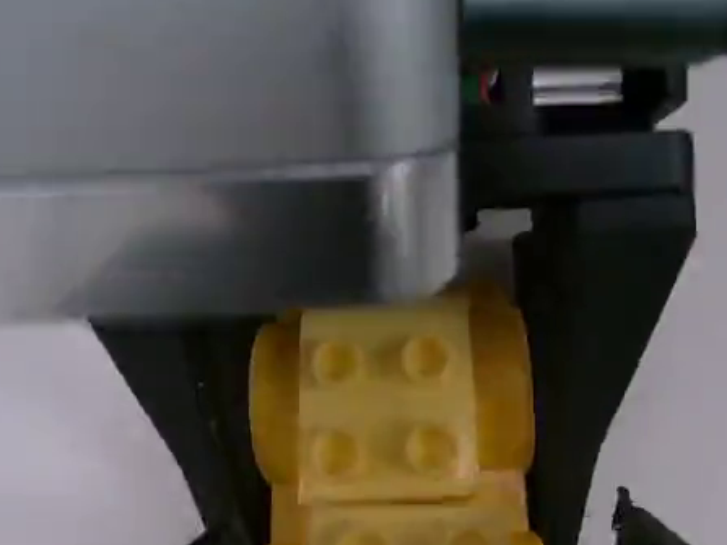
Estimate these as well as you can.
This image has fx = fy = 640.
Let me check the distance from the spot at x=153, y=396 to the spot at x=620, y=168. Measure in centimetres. 8.4
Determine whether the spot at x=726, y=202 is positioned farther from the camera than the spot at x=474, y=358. yes
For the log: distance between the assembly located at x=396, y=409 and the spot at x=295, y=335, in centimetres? 2.4
